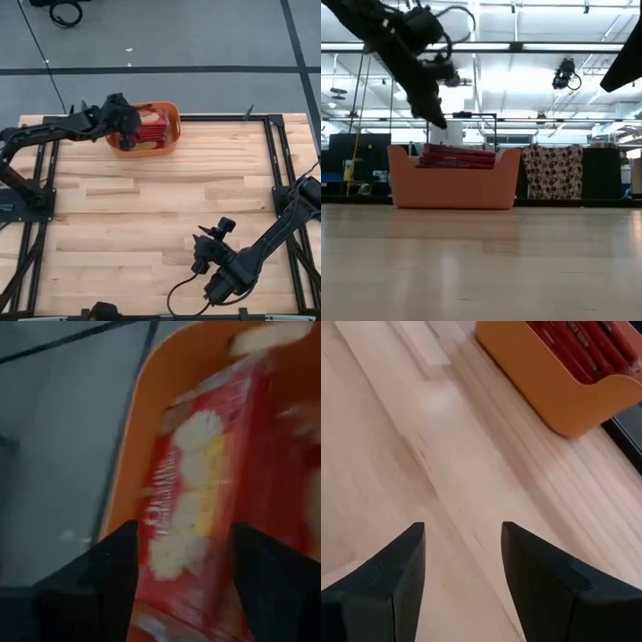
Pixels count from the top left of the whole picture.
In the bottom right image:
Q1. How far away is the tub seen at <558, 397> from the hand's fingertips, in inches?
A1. About 13.2 in from the tub seen at <558, 397>.

